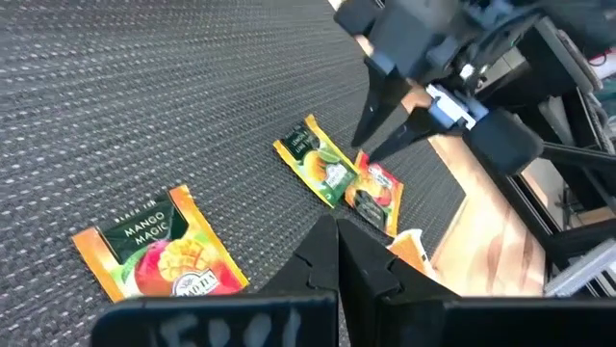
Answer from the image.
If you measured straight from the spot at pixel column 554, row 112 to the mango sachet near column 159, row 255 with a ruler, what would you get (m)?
~0.895m
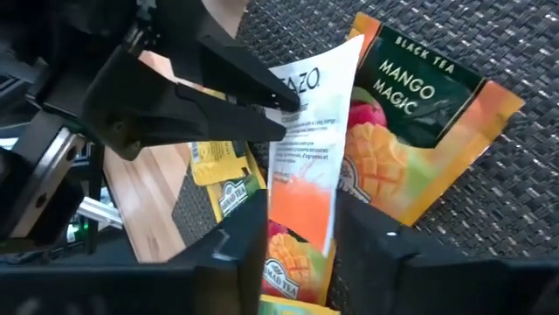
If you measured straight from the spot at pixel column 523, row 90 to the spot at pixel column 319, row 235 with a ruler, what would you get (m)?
~0.086m
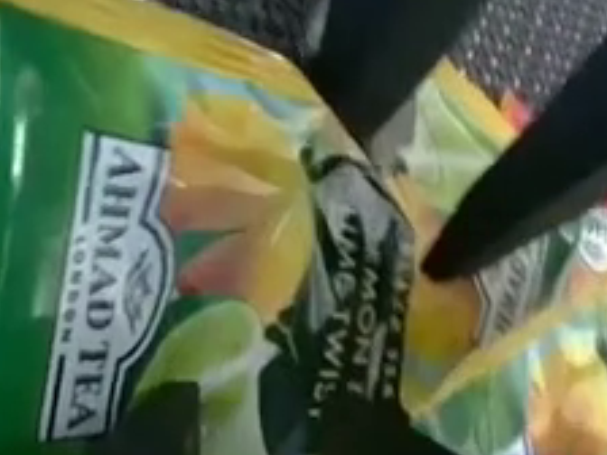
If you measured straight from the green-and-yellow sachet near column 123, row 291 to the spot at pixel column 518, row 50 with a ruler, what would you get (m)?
~0.116m
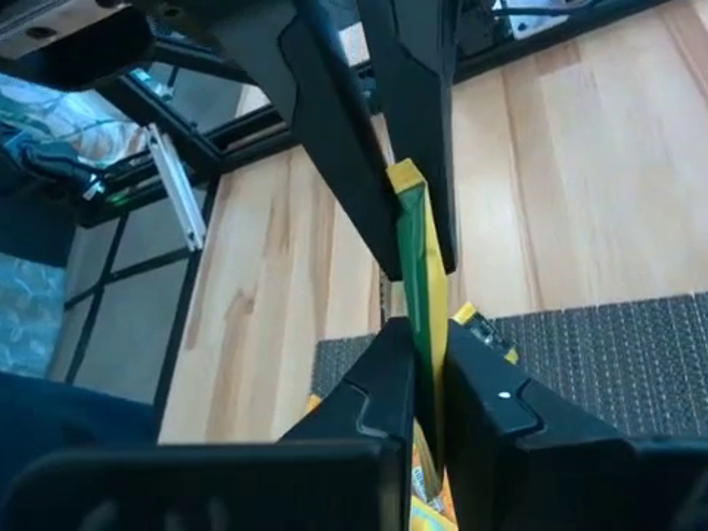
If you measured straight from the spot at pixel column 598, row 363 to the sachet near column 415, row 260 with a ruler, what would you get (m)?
~0.265m
